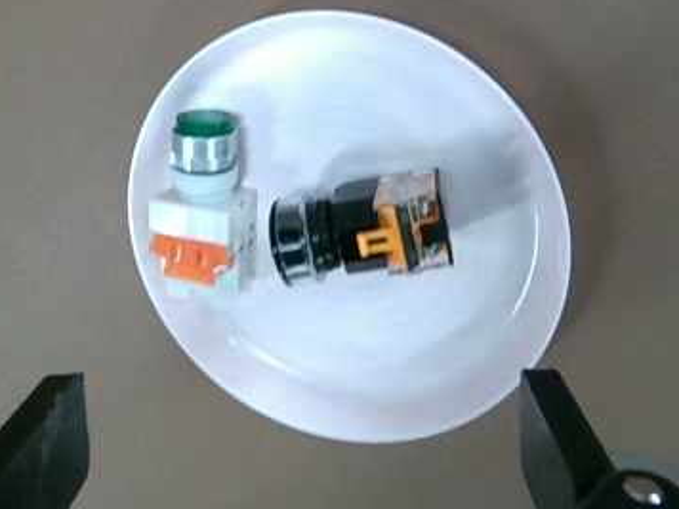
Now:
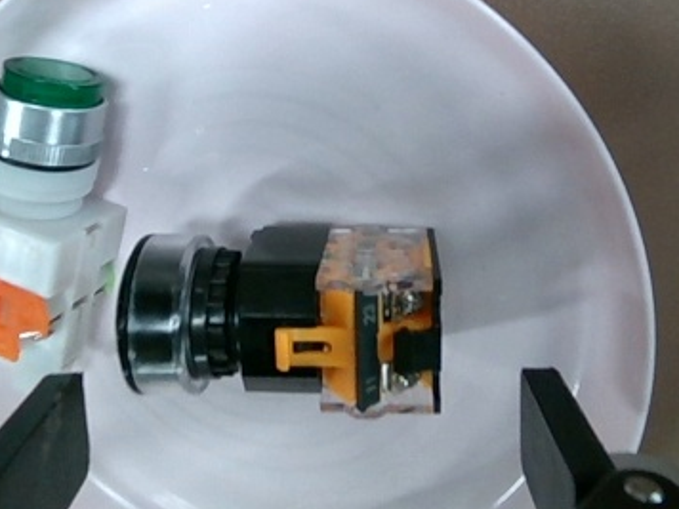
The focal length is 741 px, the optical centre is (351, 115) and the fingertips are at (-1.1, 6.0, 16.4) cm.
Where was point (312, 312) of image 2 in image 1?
[374, 222]
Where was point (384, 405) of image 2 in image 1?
[422, 265]
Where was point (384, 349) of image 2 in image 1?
[416, 235]
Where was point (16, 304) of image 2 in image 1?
[209, 253]
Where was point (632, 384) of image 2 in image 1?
[562, 244]
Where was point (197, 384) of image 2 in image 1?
[320, 275]
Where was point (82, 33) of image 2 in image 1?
[215, 89]
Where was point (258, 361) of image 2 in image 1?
[350, 254]
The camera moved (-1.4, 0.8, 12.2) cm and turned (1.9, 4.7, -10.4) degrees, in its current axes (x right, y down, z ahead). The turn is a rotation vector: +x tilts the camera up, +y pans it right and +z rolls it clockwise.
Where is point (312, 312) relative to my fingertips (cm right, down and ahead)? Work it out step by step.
Same point in image 1: (374, 222)
Lens distortion: small
With the camera's turn undone = (374, 222) rotated by (-1.9, -4.7, 10.4) degrees = (291, 244)
Disparity in y = 244 - 312 = -68 px
Pixels from centre = 244 - 115 = 129 px
Depth = (focal length * move down - pixels from centre * move ahead) / disparity = (741 * 0.8 - 129 * 12.2) / (-68) = (592.8 - 1573.8) / (-68) = -981 / (-68) = 14.4 cm
Right of the camera = (x - centre x) * depth / focal length = (312 - 351) * 14.4 / 741 = -0.8 cm
Down from the camera = (y - centre y) * depth / focal length = (312 - 115) * 14.4 / 741 = 3.8 cm
Offset = (right, down, depth) - fingertips = (-0.8, 3.8, 14.4) - (-1.1, 6.0, 16.4) = (0.3, -2.2, -2.0) cm
Between the fingers? no
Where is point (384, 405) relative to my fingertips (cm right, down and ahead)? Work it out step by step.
Same point in image 1: (422, 265)
Lens distortion: small
With the camera's turn undone = (422, 265) rotated by (-1.9, -4.7, 10.4) degrees = (331, 295)
Disparity in y = 295 - 405 = -110 px
Pixels from centre = 295 - 115 = 180 px
Depth = (focal length * move down - pixels from centre * move ahead) / disparity = (741 * 0.8 - 180 * 12.2) / (-110) = (592.8 - 2196) / (-110) = -1603.2 / (-110) = 14.6 cm
Right of the camera = (x - centre x) * depth / focal length = (384 - 351) * 14.6 / 741 = 0.7 cm
Down from the camera = (y - centre y) * depth / focal length = (405 - 115) * 14.6 / 741 = 5.7 cm
Offset = (right, down, depth) - fingertips = (0.7, 5.7, 14.6) - (-1.1, 6.0, 16.4) = (1.8, -0.3, -1.8) cm
Between the fingers? yes
